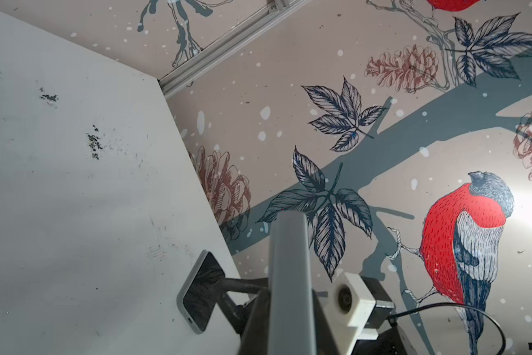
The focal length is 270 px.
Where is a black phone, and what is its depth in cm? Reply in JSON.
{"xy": [196, 295], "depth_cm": 51.6}
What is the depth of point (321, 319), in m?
0.077
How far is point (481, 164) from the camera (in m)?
0.627
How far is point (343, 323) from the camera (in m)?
0.236
